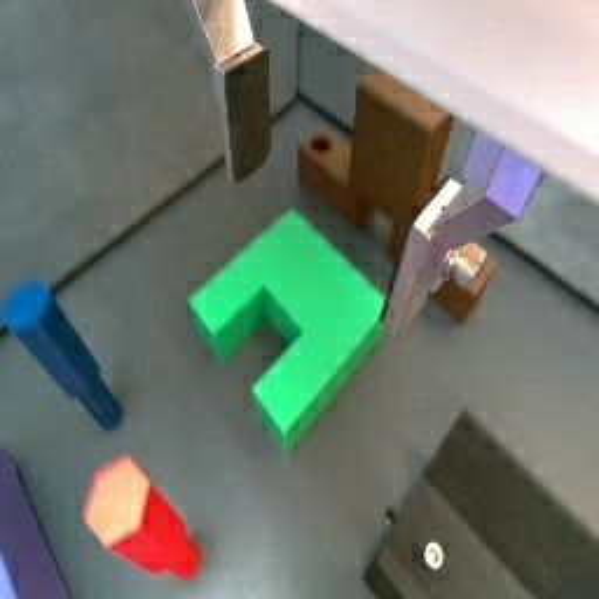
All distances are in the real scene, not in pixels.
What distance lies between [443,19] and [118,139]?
30.8 cm

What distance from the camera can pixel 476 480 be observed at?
0.676ft

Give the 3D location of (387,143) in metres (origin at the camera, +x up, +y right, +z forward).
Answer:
(0.083, 0.066, 0.254)

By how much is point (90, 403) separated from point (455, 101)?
8.91 inches

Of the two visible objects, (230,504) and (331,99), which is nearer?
(230,504)

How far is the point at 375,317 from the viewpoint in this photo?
248 millimetres

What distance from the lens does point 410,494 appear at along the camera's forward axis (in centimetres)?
22.0

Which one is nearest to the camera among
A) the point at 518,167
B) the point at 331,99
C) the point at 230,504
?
the point at 518,167

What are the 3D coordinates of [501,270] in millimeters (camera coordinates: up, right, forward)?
(20, 174, 302)

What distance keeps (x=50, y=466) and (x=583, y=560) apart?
30.7 centimetres

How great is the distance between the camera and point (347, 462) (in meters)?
0.235

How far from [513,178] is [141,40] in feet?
1.076

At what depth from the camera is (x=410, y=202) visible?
0.860 ft

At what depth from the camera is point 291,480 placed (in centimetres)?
23.0

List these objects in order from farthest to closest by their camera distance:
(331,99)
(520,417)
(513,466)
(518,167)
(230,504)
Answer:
(331,99) → (520,417) → (230,504) → (513,466) → (518,167)

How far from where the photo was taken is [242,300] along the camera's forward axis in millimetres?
255

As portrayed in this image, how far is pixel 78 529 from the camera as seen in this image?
21.8cm

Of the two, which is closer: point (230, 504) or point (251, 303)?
point (230, 504)

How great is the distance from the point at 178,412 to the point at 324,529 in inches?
4.40

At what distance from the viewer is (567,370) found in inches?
10.27

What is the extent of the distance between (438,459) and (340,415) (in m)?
0.064

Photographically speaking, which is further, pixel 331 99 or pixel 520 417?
pixel 331 99

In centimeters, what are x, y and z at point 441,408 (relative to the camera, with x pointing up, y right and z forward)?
(-5.5, 10.2, 25.0)
